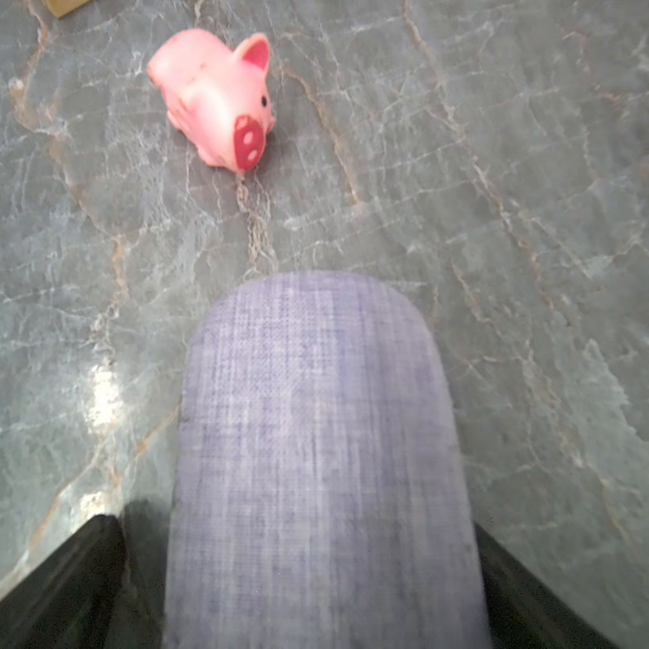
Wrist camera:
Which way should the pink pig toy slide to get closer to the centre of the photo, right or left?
Right.

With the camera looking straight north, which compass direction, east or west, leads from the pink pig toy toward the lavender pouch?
East.

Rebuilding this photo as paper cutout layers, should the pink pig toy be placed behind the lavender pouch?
Yes.

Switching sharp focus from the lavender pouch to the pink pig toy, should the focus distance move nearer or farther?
Farther.

